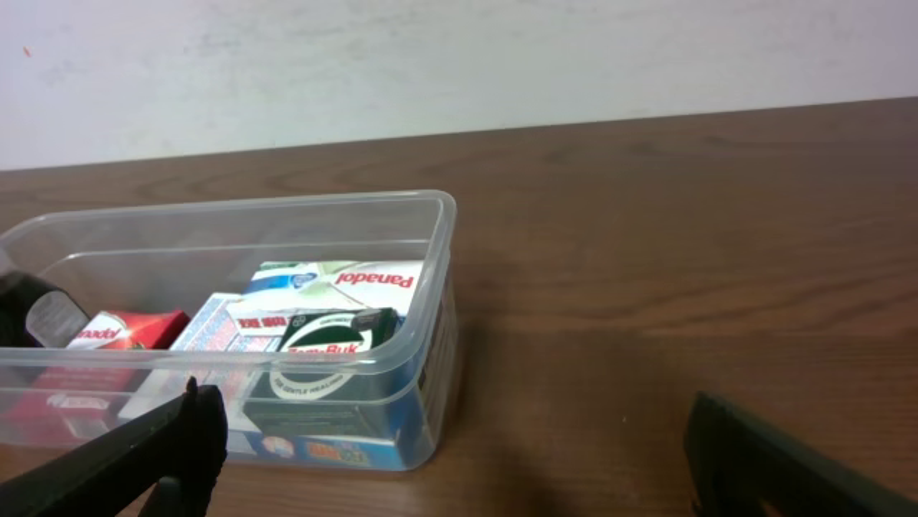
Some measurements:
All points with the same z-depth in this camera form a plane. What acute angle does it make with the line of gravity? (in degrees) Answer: 37
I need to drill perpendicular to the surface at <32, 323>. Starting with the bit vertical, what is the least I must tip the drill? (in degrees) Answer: 81
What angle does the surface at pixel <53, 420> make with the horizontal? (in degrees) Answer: 89
